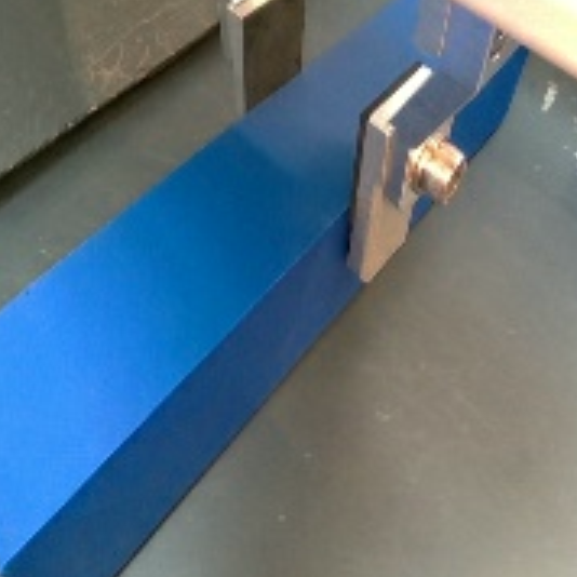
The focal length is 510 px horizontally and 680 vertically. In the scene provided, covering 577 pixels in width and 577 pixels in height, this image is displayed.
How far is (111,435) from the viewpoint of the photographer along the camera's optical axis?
4.45 inches

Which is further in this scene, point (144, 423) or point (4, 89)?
point (4, 89)

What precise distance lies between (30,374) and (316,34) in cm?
16.5

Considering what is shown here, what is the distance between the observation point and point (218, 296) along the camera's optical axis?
0.13m

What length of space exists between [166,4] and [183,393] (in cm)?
12.9

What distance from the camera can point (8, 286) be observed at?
0.16 m

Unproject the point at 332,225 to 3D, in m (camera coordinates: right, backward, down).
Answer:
(0.013, -0.146, -0.014)

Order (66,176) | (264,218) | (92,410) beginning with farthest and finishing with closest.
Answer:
(66,176) → (264,218) → (92,410)

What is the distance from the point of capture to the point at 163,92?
20.3 cm

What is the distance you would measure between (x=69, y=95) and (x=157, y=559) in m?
0.12

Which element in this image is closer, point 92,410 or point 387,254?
point 92,410

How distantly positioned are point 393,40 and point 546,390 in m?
0.11

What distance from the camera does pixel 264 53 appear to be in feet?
0.55

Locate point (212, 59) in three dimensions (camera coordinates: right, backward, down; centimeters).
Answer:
(-3.2, -21.4, -7.2)

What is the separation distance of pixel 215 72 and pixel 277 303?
102mm

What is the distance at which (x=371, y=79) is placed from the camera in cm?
18.1

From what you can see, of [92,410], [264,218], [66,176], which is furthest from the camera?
[66,176]

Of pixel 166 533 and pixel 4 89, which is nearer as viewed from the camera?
pixel 166 533

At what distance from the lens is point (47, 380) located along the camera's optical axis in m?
0.12

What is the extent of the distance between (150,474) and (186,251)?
0.148 feet

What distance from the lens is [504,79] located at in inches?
7.89

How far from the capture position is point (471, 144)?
0.611 ft

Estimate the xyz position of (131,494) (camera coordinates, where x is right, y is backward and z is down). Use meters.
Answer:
(-0.039, -0.126, 0.039)
